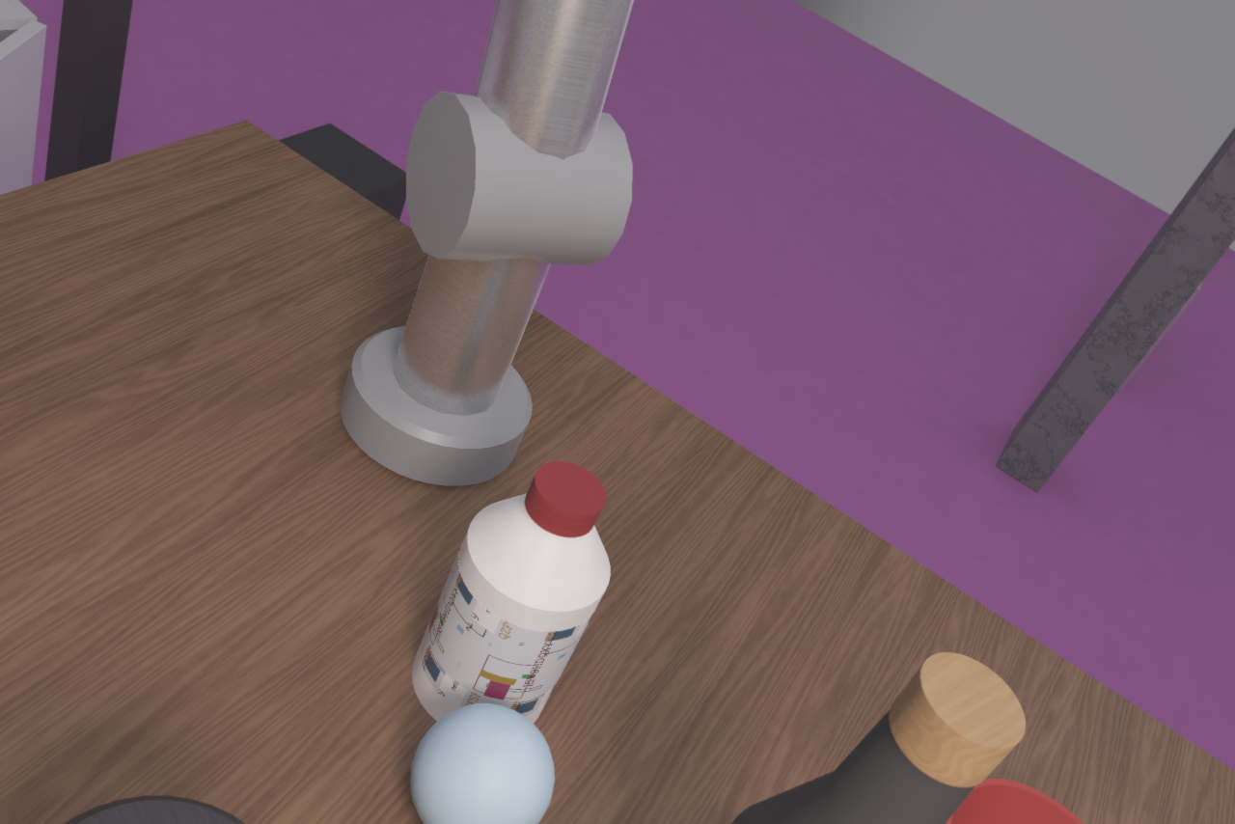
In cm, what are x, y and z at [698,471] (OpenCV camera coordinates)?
(4.8, 3.6, 74.5)

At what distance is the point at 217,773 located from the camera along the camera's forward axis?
1.591 ft

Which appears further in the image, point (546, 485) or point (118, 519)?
point (118, 519)

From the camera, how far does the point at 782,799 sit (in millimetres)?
367

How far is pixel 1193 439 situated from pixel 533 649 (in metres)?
3.049

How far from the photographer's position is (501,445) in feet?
2.130

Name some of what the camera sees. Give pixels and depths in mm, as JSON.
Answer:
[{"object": "bottle", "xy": [516, 597], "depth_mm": 489}]

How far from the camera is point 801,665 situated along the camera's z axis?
650mm

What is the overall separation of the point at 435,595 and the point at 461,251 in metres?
0.164

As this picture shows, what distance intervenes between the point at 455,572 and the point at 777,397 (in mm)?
2127

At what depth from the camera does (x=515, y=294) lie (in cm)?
60.5

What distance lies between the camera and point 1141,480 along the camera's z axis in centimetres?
290.1

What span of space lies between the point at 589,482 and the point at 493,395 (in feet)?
0.555

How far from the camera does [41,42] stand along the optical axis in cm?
115.6

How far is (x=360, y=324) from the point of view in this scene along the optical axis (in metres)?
0.735

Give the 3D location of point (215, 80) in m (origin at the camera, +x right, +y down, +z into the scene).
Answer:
(-0.888, -0.732, 2.751)

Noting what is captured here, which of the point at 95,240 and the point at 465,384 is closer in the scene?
the point at 465,384

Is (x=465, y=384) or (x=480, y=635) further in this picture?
(x=465, y=384)
